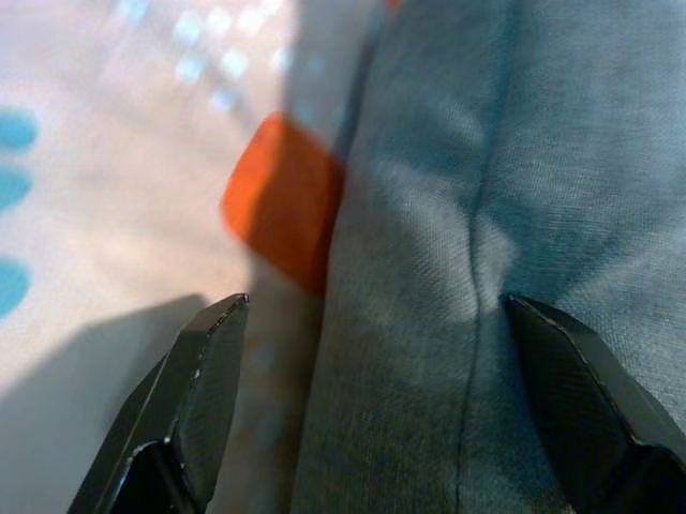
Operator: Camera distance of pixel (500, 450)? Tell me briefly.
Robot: Maybe 92 mm.
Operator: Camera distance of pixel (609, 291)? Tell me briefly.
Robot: Maybe 103 mm.
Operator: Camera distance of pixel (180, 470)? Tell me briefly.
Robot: Maybe 68 mm.
